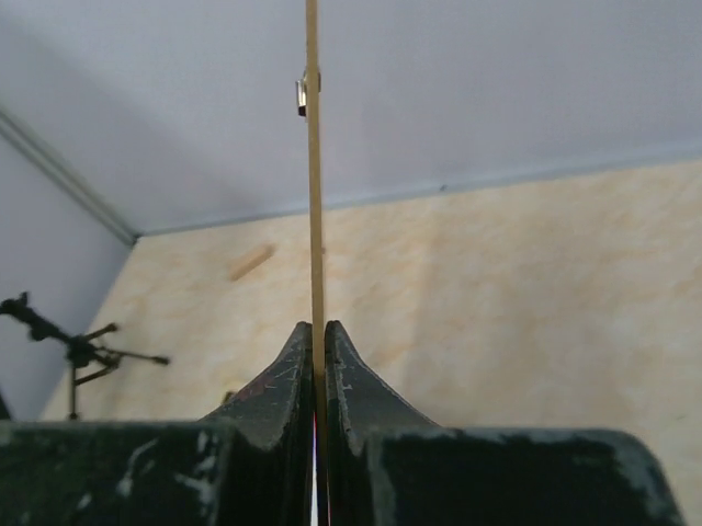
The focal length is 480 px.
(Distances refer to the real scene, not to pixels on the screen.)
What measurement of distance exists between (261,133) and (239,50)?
4.91 inches

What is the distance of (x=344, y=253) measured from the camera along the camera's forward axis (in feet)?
2.27

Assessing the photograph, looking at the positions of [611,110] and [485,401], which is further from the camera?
[611,110]

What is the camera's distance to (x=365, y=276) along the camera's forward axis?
646 millimetres

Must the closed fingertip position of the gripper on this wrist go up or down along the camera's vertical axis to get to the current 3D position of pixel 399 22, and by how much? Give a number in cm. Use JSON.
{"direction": "up", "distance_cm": 28.6}

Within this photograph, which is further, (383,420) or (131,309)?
(131,309)

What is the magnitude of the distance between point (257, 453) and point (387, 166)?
671 millimetres

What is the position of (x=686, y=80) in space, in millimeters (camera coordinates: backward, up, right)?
(-515, 195, 358)

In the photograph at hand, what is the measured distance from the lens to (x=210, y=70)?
619mm

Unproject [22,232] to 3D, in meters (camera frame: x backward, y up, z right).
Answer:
(-0.780, 0.051, -0.560)

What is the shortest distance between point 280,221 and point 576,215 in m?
0.45

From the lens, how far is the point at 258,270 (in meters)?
0.74

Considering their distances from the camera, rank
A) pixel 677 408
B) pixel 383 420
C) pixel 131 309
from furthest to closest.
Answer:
1. pixel 131 309
2. pixel 677 408
3. pixel 383 420

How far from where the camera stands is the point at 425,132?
632mm

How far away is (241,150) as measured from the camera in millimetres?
722

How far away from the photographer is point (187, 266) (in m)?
0.83

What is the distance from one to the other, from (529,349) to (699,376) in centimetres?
14.2

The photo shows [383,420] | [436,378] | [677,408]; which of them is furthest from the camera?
[436,378]

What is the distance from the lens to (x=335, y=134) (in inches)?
26.06

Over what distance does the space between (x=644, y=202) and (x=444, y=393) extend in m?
0.32

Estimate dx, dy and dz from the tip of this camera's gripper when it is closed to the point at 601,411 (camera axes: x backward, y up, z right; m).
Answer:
(-0.285, -0.113, 0.236)

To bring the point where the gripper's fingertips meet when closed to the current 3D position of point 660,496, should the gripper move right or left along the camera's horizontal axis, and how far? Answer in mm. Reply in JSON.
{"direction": "right", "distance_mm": 30}

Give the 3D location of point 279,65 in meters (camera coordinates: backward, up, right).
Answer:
(-0.592, 0.248, -0.091)

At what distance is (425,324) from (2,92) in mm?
740

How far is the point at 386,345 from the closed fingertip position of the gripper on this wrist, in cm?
42.9

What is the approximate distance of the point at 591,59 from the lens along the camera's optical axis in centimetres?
51.6

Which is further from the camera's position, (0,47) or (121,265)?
(121,265)
